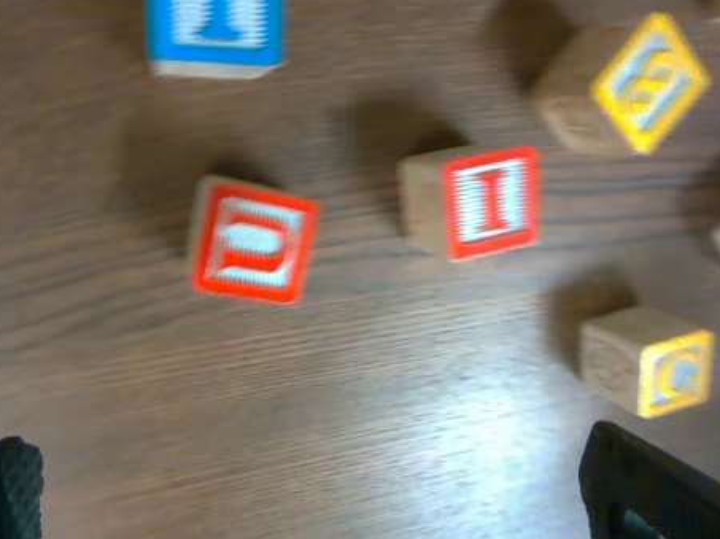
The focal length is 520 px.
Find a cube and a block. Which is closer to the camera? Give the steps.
Cube: at (469, 185), depth ≈ 15.1 cm
Block: at (646, 350), depth ≈ 18.5 cm
Comparison: 15.1 < 18.5
Closer to the camera: cube
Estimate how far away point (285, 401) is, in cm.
19.0
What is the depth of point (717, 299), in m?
0.227
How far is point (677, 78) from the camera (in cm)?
15.7
